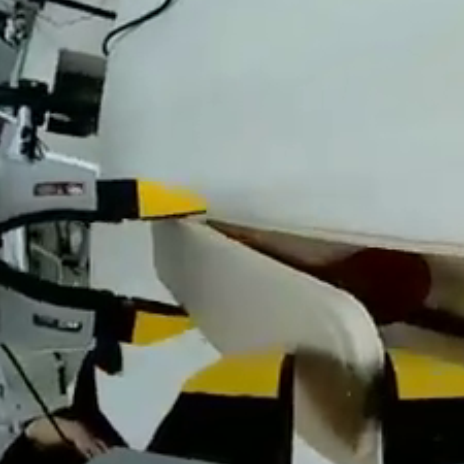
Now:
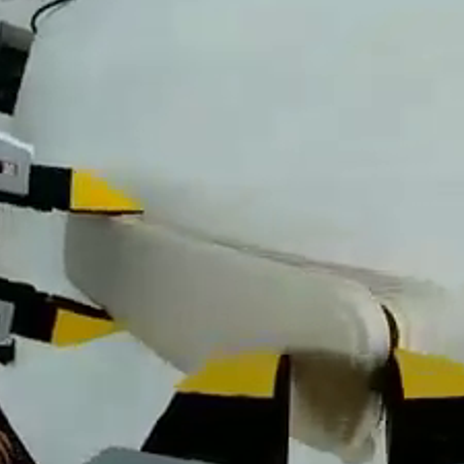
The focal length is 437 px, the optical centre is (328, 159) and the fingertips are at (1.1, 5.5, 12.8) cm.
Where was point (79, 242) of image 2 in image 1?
[162, 246]
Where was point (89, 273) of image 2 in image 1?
[171, 273]
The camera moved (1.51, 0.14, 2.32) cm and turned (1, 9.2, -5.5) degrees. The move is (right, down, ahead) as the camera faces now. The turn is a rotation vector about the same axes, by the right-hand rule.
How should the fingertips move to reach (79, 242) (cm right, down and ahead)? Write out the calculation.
Match in image 1: (162, 246)
Lens distortion: too large to triangulate
Depth by eye ≈ 23.7 cm
Right of the camera ≈ -15.5 cm
Down from the camera ≈ 5.2 cm
From the fingertips = (right, down, depth) - fingertips = (-15.5, 5.2, 23.7) - (1.1, 5.5, 12.8) = (-16.6, -0.3, 10.9) cm
Is that point where the fingertips would close? no
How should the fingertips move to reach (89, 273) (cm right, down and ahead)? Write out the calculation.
Match in image 1: (171, 273)
Lens distortion: too large to triangulate
Depth by eye ≈ 22.3 cm
Right of the camera ≈ -14.1 cm
Down from the camera ≈ 6.7 cm
From the fingertips = (right, down, depth) - fingertips = (-14.1, 6.7, 22.3) - (1.1, 5.5, 12.8) = (-15.2, 1.2, 9.5) cm
Is that point where the fingertips would close? no
